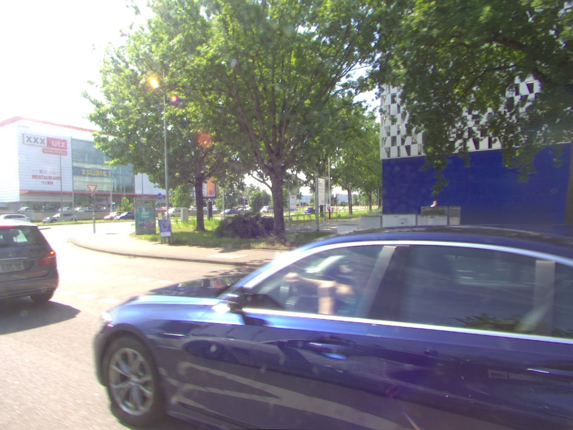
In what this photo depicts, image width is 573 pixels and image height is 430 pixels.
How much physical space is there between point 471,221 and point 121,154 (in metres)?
20.4

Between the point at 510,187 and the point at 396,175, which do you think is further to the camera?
the point at 396,175

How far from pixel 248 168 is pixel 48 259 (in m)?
23.5

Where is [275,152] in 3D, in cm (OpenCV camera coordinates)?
(-51, -269, 1574)

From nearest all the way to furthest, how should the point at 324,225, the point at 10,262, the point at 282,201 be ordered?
the point at 10,262
the point at 282,201
the point at 324,225

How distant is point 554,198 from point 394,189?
31.1 ft

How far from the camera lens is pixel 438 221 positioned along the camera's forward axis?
1191 cm

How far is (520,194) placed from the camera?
23.3 m

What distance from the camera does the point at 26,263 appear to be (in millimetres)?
5638

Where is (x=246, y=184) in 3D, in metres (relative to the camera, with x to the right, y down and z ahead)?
(-3.50, -2.56, 30.18)

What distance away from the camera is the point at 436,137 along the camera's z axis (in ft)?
44.2

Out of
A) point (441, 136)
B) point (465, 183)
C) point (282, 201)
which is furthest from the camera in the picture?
point (465, 183)

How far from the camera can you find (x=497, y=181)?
2384cm

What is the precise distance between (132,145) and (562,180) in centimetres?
2900

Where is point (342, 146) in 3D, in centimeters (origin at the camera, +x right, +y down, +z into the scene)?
(294, -351, 1889)

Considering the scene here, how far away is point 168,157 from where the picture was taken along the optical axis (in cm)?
1910

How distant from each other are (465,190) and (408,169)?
395 centimetres

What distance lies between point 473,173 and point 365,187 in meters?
41.4

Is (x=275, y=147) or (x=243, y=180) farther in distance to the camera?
(x=243, y=180)

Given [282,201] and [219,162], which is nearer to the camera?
[282,201]

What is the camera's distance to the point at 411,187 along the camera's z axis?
2639cm

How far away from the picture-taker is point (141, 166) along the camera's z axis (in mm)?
24242

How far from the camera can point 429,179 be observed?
25.8 m
